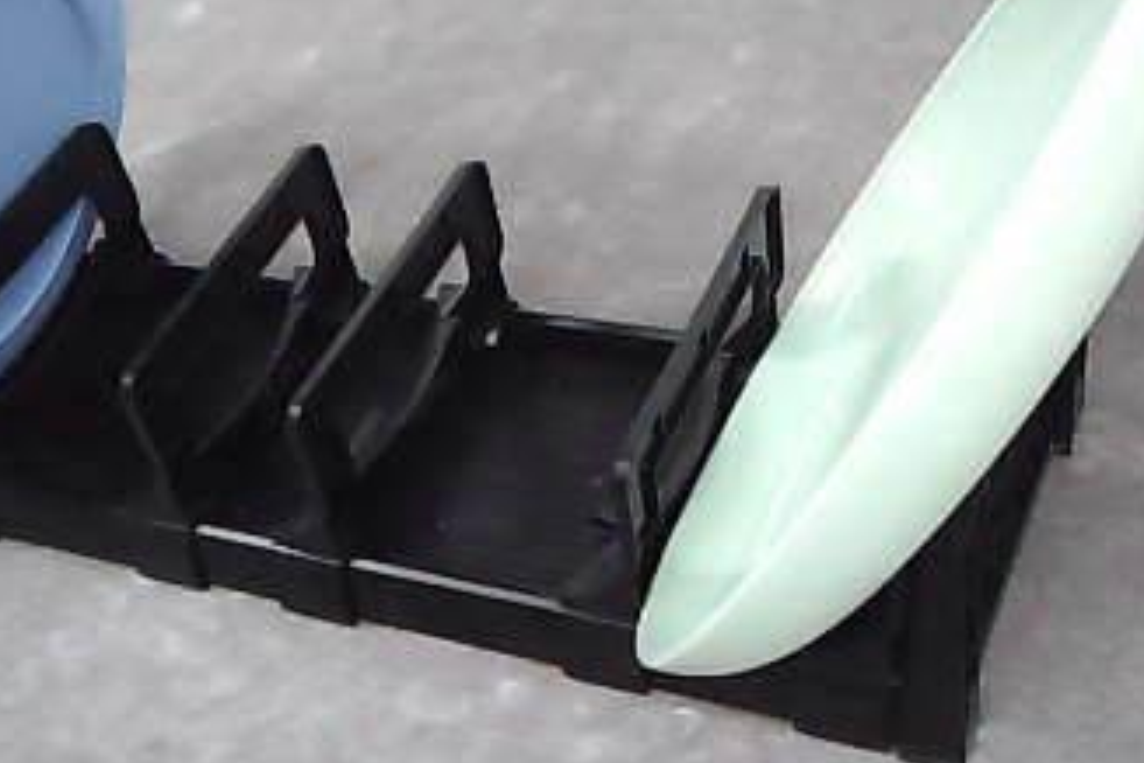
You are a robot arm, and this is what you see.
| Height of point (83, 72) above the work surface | 3.4 in |
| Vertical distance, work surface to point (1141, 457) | 0.0 in |
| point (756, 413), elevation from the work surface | 1.2 in |
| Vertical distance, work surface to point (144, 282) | 0.7 in |
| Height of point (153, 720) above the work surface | 0.0 in |
